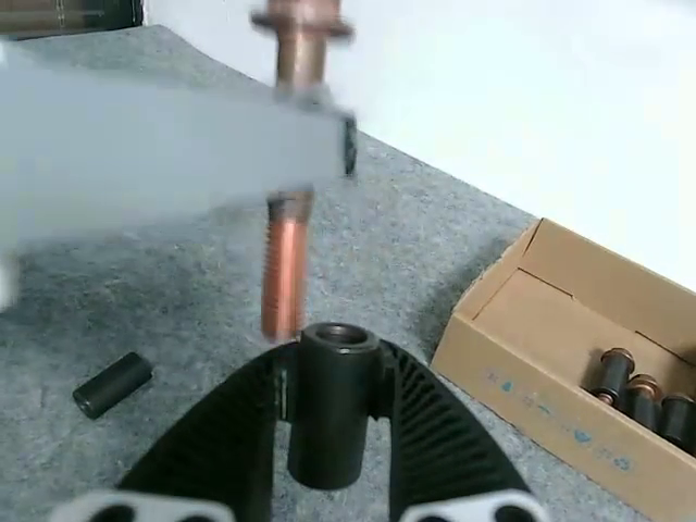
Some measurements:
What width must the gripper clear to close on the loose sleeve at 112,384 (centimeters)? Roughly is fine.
2cm.
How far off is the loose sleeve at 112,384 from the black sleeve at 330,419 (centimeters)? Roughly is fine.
17cm.
